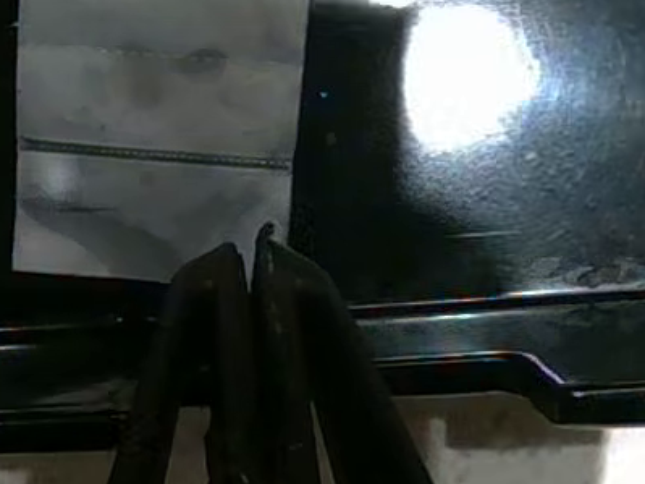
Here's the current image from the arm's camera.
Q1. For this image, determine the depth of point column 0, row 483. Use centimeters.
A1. 16.6 centimetres.

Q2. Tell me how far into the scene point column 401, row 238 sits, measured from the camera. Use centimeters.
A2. 15.5 centimetres.

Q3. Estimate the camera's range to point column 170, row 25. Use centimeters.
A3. 14.8 centimetres.

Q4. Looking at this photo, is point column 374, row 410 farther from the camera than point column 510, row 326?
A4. No.

